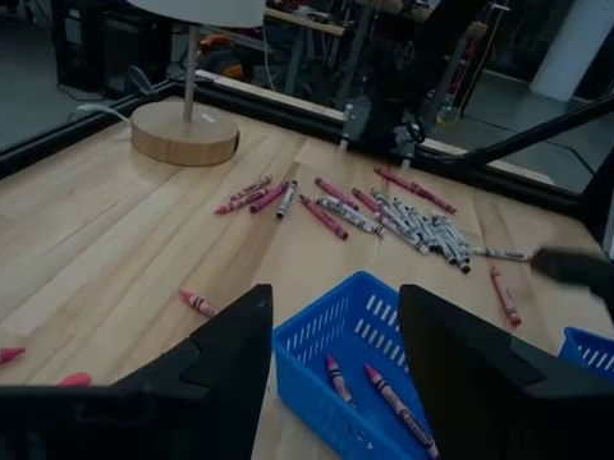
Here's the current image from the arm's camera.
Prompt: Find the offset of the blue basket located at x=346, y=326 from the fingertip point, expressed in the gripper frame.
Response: 0.023 meters right, 0.130 meters down, 0.193 meters forward

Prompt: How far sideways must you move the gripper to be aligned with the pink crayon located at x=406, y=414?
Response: 0.060 meters right

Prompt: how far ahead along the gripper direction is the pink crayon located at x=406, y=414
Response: 0.131 meters

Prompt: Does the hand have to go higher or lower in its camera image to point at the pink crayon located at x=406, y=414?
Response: Down

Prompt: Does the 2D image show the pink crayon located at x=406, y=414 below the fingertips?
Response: Yes

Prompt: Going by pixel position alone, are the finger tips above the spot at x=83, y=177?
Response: No

